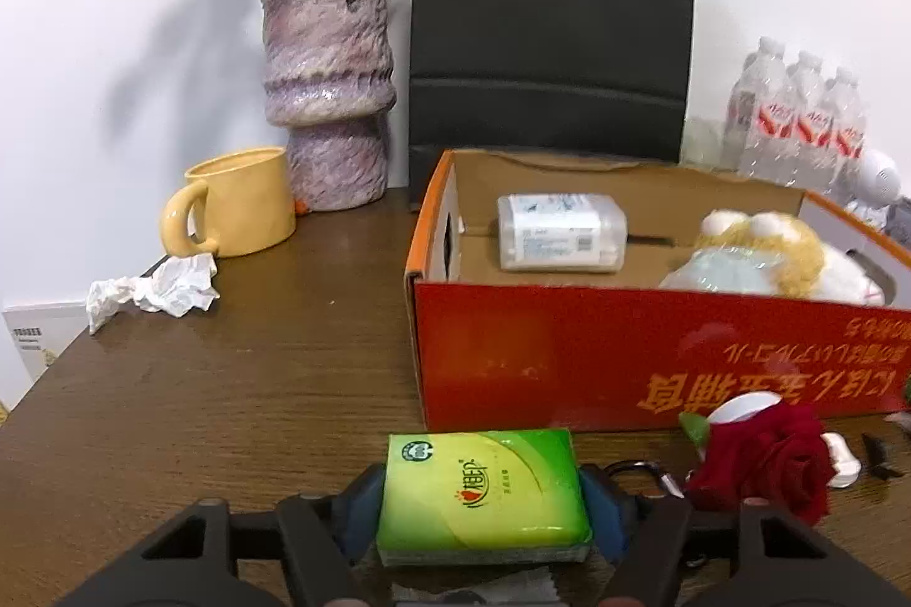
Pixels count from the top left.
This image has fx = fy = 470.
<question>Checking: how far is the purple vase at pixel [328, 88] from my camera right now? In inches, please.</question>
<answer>around 13.9 in</answer>
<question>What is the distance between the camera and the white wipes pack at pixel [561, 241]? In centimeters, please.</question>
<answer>around 29.3 cm</answer>
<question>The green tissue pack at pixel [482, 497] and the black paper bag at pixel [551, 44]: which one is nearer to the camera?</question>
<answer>the green tissue pack</answer>
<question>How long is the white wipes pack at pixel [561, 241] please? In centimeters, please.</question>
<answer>around 8.5 cm</answer>
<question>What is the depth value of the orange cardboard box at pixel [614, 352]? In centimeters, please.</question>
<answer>around 16.4 cm</answer>
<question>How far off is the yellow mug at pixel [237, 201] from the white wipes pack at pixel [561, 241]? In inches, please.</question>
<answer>around 10.0 in</answer>
